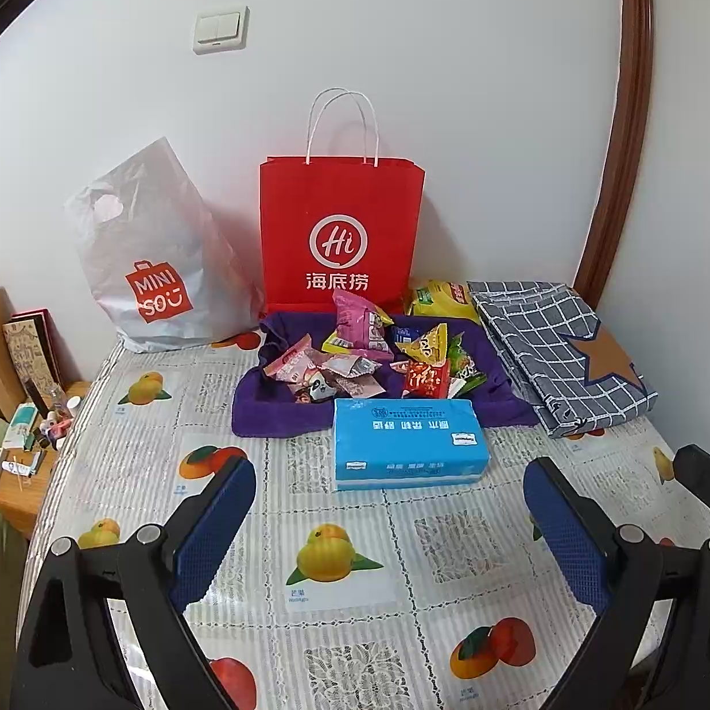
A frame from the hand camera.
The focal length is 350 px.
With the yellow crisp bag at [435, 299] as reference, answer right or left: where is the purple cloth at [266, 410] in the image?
left
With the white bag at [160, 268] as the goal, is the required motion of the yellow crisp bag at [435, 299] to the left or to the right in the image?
left
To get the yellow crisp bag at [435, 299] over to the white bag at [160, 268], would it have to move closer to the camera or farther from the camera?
closer
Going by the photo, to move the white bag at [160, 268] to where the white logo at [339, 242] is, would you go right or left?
right
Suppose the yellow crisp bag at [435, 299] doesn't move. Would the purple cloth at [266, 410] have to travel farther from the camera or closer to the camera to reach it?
farther
